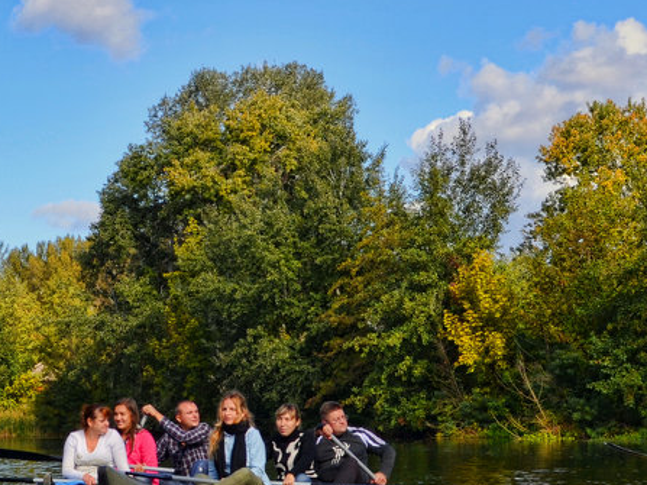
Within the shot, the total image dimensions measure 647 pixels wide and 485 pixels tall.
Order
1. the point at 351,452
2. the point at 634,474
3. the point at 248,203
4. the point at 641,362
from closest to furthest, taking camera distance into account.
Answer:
the point at 351,452 → the point at 634,474 → the point at 641,362 → the point at 248,203

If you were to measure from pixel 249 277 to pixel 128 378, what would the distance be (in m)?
10.7

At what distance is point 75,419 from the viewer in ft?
192

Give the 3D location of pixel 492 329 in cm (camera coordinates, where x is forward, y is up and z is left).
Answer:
(4391, -289, -548)

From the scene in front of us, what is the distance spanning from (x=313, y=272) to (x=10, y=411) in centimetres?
2239

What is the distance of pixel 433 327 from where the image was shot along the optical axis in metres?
44.6

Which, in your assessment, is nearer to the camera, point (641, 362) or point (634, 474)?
point (634, 474)

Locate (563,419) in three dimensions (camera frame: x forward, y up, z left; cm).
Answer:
(4271, -566, -755)

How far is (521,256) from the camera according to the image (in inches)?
1867

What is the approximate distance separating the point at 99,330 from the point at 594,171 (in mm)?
21209

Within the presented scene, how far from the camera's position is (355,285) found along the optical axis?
46.7m

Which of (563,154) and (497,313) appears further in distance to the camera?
(563,154)

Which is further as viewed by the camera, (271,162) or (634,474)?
(271,162)

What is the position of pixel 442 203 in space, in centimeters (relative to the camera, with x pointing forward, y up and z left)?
(4569, 129, -396)

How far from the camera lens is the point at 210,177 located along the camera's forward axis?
5496 cm

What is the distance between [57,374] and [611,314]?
1212 inches

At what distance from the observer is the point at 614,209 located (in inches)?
1766

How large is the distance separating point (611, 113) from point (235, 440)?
44.1 metres

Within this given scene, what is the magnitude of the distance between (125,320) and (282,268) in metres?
9.94

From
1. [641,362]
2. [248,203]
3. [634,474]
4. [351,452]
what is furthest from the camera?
[248,203]

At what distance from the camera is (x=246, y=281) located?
157 ft

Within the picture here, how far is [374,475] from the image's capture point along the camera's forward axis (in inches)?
648

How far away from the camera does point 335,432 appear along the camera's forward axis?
54.3 feet
